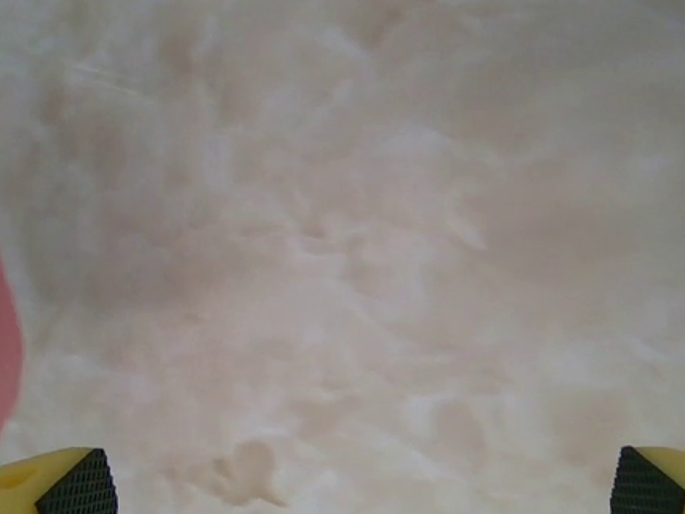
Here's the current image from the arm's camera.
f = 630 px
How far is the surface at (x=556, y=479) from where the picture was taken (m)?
0.188 metres
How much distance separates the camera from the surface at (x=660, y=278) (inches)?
6.8 inches
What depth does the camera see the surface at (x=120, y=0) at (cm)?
36.1 centimetres
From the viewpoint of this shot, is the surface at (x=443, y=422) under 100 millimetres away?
no
